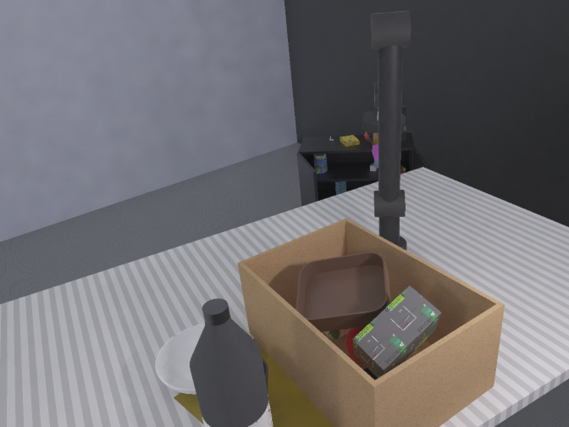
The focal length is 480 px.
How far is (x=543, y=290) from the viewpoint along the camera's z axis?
3.293 feet

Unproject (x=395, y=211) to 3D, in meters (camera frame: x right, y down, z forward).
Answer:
(0.256, -0.005, 1.100)

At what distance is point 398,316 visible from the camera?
2.428ft

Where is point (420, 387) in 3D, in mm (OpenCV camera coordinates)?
(190, 243, 670)

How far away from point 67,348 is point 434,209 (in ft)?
3.25

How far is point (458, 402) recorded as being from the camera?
0.75 m

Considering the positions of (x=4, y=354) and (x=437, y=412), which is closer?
(x=437, y=412)

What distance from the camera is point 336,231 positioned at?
1004 millimetres

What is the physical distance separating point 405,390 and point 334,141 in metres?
1.93

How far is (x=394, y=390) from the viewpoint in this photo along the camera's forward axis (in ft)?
2.09

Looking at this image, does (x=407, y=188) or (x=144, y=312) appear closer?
(x=144, y=312)

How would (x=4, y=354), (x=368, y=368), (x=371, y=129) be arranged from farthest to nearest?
1. (x=371, y=129)
2. (x=4, y=354)
3. (x=368, y=368)

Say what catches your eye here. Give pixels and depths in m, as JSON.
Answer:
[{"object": "bottle", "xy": [229, 373], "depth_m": 0.556}, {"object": "tray", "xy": [343, 291], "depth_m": 0.876}, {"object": "box", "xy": [396, 332], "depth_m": 0.727}]

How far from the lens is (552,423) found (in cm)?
177.0

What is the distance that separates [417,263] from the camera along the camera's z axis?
85.2 centimetres

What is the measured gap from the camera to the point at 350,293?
86.6 centimetres

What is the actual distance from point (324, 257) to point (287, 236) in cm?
31.6

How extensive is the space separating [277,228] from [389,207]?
37.6 centimetres
